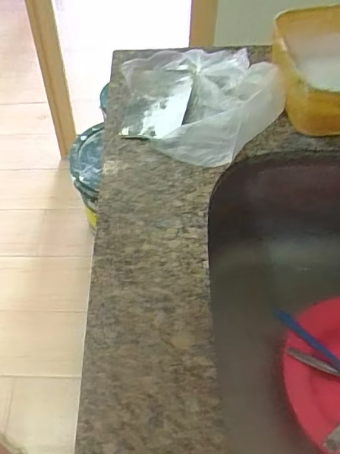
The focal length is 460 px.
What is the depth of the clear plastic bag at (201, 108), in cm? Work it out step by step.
Opposite edges: (125, 108), (283, 108)
True span ≈ 18.7 cm
Apparent span = 283 - 125 = 158 px
Depth = focal length * true span / apparent span = 460 * 18.7 / 158 = 54.4 cm
